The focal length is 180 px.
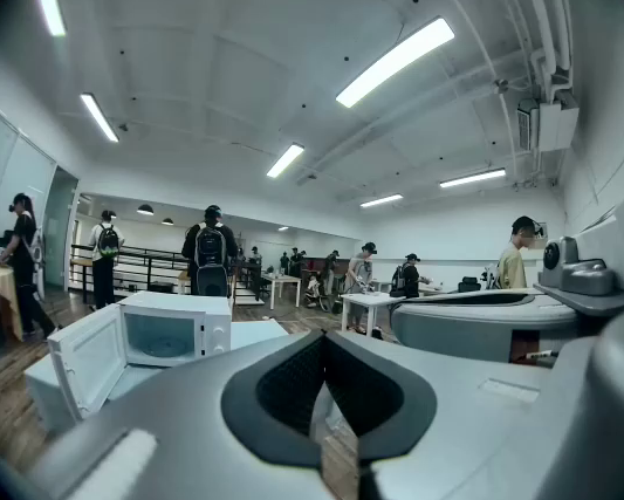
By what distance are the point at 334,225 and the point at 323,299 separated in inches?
88.36

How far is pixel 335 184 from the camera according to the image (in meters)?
4.62

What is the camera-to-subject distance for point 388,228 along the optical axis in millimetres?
5111

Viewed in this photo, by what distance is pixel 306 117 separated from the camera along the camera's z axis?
248.9 cm

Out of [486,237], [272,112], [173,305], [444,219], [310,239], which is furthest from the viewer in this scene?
[310,239]

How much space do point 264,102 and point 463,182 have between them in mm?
3589

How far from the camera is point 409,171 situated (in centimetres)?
330.8

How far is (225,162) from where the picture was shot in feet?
12.12

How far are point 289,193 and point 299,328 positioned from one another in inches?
132.08

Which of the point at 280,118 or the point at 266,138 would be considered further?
the point at 266,138

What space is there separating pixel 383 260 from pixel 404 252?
29.16 inches

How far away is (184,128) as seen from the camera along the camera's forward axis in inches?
104.19

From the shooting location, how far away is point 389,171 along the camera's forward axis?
3.52 m

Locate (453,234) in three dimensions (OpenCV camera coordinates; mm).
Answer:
(3499, -355, 3593)

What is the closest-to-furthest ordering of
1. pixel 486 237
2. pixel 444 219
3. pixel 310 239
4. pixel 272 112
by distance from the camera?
pixel 272 112 < pixel 486 237 < pixel 444 219 < pixel 310 239

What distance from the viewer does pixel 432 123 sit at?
1.98m

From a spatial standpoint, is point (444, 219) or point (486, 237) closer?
point (486, 237)

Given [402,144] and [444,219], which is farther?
[444,219]

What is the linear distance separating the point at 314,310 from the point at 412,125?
4204 millimetres

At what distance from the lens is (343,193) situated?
515.0 centimetres

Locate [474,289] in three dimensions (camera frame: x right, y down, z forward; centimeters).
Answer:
(335.0, 86.7, 278.0)

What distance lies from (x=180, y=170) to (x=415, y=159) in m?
4.94

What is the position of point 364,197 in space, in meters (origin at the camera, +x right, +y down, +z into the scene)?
(1.544, -1.557, 4.904)
